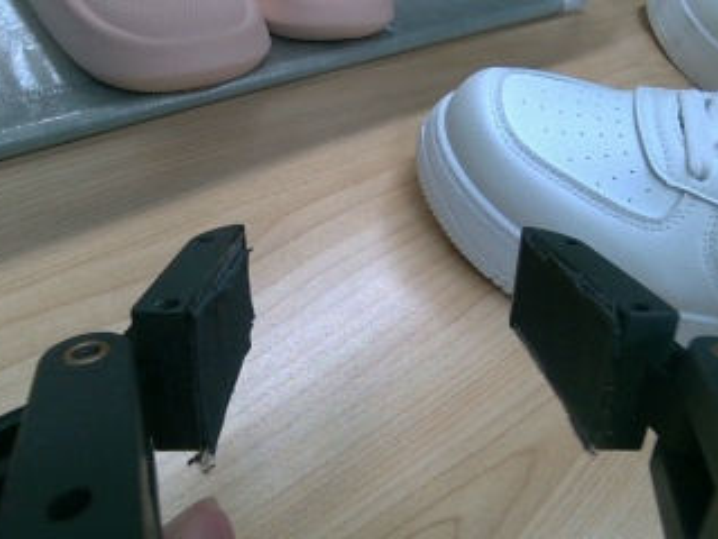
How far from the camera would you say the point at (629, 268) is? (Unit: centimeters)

18.3 cm.

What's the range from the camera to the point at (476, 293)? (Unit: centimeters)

20.7 cm.

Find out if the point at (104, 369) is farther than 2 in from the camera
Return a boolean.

True

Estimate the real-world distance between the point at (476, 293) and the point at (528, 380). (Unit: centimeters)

4.1 cm.

